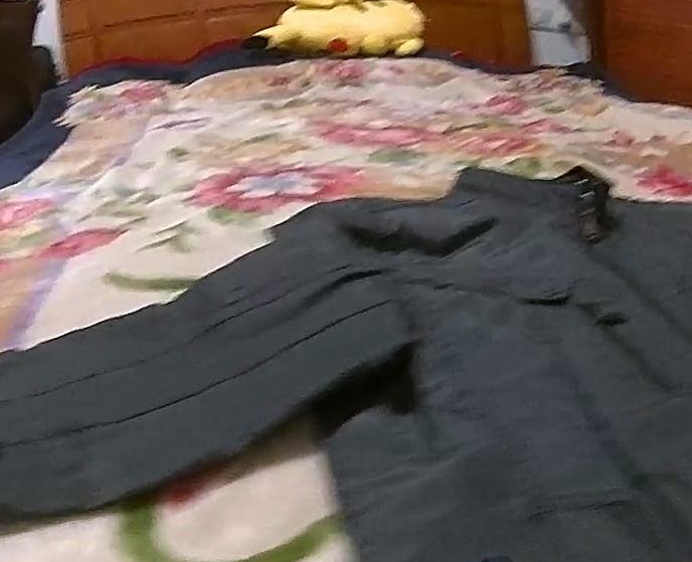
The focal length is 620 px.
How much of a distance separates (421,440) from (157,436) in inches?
4.80

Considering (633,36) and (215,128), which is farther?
(633,36)

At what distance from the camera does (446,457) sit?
0.257 metres

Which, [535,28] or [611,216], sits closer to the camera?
[611,216]

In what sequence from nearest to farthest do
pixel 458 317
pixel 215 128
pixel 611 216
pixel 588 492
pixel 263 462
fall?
pixel 588 492 < pixel 263 462 < pixel 458 317 < pixel 611 216 < pixel 215 128

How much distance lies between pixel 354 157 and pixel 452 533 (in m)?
0.660

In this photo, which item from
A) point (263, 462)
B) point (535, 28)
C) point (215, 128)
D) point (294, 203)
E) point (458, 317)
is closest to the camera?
point (263, 462)

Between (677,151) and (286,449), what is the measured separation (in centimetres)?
89.0

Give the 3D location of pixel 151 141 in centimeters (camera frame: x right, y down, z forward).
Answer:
(-31.6, -24.3, 99.0)

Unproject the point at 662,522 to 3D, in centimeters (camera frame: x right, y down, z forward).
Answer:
(13.4, 8.8, 21.4)

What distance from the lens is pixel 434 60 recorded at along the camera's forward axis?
1.612 meters

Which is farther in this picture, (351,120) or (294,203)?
(351,120)

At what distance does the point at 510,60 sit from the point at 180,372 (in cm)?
188.9

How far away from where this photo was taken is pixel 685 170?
0.799 m

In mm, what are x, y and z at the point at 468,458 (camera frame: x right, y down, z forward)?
(55, 74, 256)

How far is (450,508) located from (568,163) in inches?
26.60

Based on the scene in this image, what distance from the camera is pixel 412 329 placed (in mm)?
334

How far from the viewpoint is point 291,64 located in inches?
60.91

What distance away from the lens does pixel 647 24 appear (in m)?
1.432

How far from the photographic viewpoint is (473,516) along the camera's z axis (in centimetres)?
22.7

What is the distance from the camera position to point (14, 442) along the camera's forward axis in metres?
0.254

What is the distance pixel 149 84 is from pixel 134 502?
1417 millimetres

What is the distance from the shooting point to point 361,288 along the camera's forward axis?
1.183ft
